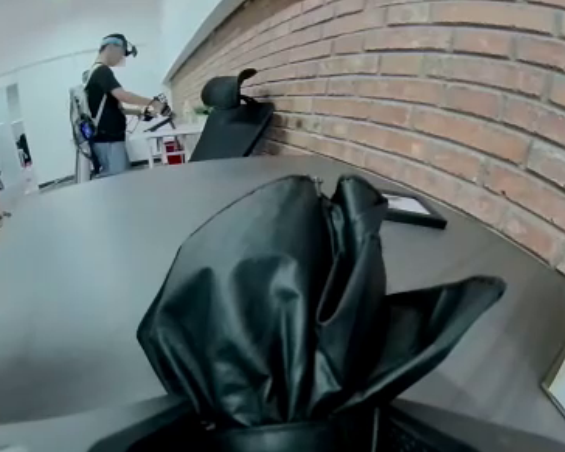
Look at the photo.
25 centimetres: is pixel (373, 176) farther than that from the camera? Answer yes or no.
Yes

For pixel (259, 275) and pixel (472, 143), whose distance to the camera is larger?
pixel (472, 143)

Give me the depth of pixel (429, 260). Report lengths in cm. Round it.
24

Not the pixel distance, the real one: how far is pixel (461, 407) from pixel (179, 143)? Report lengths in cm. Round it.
210

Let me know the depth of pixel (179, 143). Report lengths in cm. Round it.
181

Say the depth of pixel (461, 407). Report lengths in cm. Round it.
9

